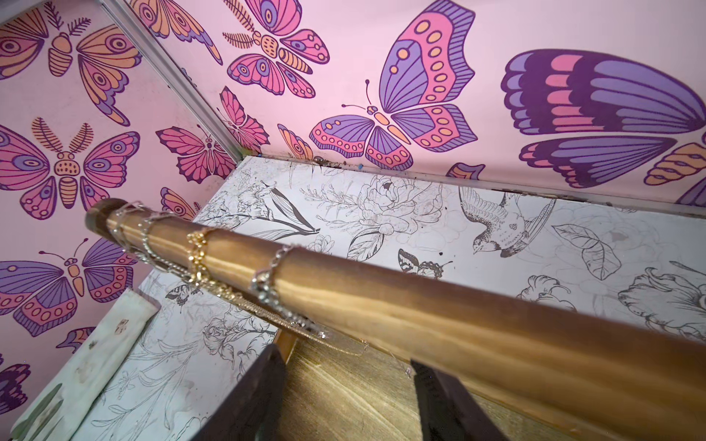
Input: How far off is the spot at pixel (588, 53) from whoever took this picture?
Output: 22.1 cm
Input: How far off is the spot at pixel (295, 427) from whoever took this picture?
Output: 26.8 cm
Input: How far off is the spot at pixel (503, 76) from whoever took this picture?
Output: 26.5 cm
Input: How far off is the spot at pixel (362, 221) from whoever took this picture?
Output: 39.4 cm
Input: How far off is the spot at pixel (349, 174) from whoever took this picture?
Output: 46.6 cm
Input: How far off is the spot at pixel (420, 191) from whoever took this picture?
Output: 38.5 cm
